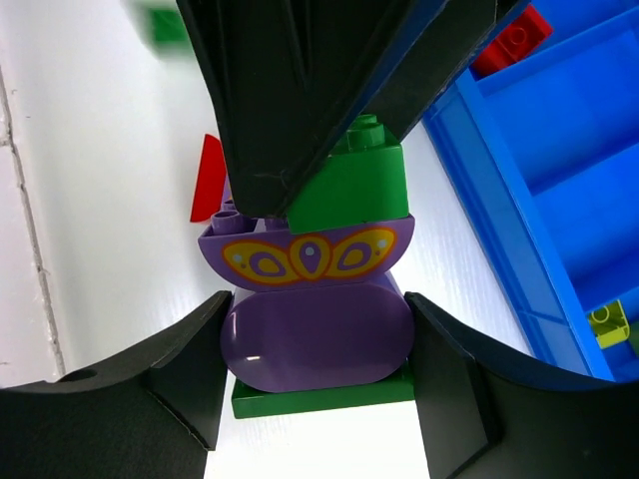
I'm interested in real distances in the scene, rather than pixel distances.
1. What is the Euclidean distance between point <447, 148> and point <46, 222>?
0.311m.
2. So how far away from us is point <349, 175> in this picture?
0.095m.
3. What's the spatial distance between point <566, 304> and point <349, 175>?
0.194m.
4. Which one is closer to the lens, point <447, 148> or point <566, 304>, in this image?
Point <566, 304>.
5. Range to point <572, 166>?
0.307m.
6. Point <46, 222> and point <342, 175>: which is further from the camera?
Point <46, 222>.
7. Camera-to-point <153, 450> range?
0.074m.
8. So how far is point <572, 166> from point <153, 450>?
0.340m.
